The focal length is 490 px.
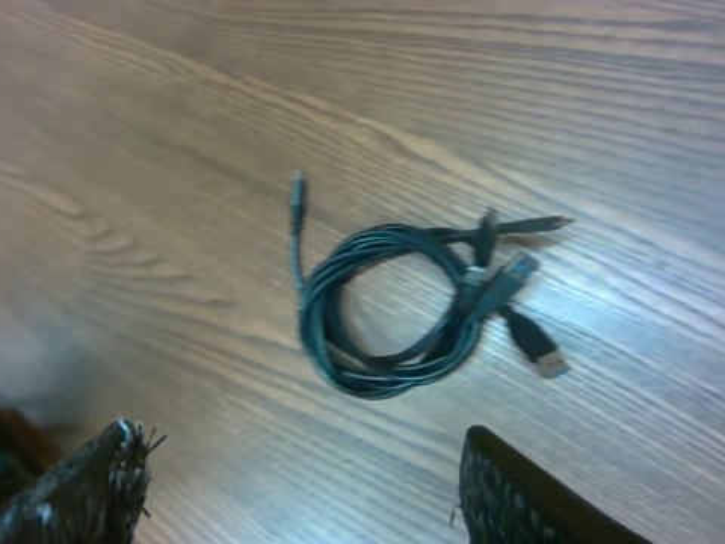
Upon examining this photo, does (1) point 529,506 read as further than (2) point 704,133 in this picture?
No

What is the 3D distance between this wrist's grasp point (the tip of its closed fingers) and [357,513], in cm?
24.8

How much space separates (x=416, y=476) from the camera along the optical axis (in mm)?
307

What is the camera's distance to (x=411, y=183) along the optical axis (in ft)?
1.108

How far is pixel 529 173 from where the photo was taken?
0.318 metres

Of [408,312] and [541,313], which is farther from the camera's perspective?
[408,312]

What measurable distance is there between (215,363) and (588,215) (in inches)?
10.57

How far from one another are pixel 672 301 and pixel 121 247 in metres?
0.393

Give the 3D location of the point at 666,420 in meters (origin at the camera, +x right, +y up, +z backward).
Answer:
(0.160, -0.079, -0.277)

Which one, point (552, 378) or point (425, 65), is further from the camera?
point (425, 65)

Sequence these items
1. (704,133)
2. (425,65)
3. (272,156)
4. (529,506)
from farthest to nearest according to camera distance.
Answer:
(272,156), (425,65), (704,133), (529,506)

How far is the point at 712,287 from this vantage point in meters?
0.282

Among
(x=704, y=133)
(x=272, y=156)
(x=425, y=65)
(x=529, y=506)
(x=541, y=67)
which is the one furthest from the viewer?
(x=272, y=156)

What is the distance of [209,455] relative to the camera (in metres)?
0.347

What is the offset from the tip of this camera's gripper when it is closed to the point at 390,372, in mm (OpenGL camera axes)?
(27, -29, -219)

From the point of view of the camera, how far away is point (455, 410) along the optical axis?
1.006 ft

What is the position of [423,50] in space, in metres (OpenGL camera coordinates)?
(0.042, 0.156, -0.351)

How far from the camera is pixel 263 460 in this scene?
0.335 m

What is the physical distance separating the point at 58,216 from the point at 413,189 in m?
0.329

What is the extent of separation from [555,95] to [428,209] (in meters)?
0.105

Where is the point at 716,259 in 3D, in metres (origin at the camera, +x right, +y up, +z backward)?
(0.189, 0.007, -0.283)

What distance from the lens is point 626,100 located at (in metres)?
0.309

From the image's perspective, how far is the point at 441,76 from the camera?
1.129 ft

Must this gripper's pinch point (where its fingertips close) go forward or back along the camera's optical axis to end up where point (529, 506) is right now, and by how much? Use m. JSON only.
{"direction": "back", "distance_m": 0.023}

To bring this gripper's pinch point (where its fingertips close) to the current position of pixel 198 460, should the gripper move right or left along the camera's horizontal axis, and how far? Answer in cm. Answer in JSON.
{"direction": "left", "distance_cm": 11.0}

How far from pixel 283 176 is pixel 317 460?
20.4cm

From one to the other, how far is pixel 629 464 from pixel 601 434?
1.9 cm
